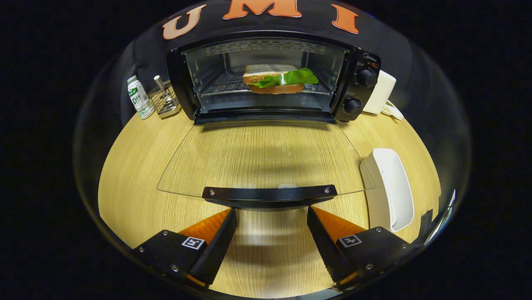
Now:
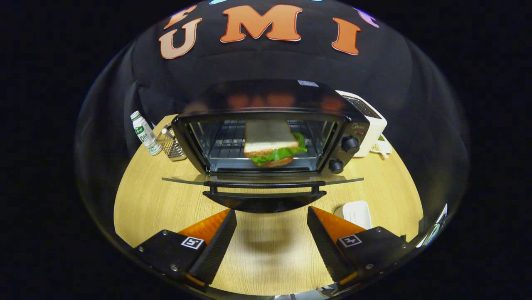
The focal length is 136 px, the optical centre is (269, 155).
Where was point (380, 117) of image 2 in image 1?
[387, 74]
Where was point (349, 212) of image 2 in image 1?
[381, 159]
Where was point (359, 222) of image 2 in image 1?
[394, 173]
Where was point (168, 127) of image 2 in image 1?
[162, 85]
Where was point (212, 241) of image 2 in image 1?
on the gripper
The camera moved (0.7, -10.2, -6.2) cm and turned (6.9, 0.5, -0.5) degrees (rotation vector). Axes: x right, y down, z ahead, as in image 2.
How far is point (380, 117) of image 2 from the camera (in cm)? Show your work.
Match in image 1: (387, 74)
Lens distortion: too large to triangulate
Depth by eye ≈ 26.7 cm
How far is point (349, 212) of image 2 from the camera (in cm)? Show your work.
Match in image 1: (381, 159)
Lens distortion: too large to triangulate
Depth by eye ≈ 21.1 cm
